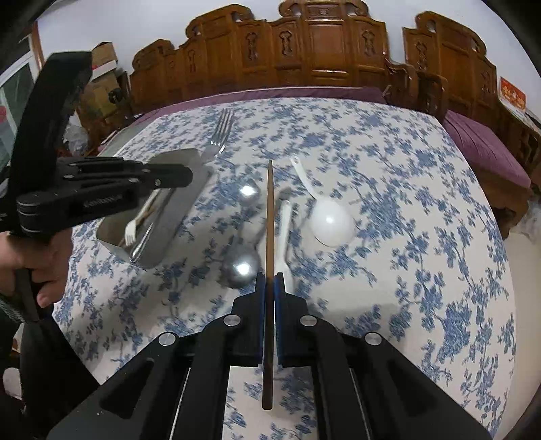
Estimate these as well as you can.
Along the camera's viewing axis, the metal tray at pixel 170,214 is 27.2cm out.
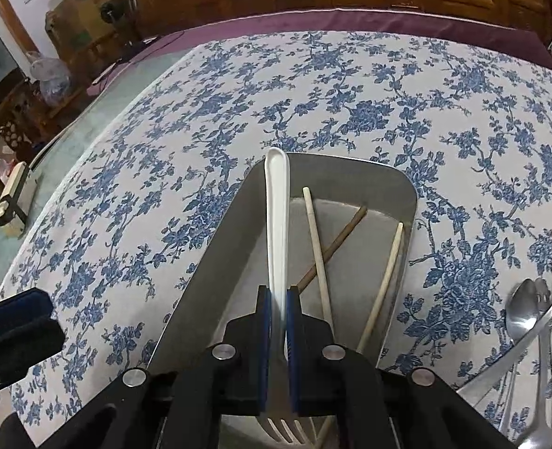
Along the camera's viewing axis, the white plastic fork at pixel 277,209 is 13.6cm out.
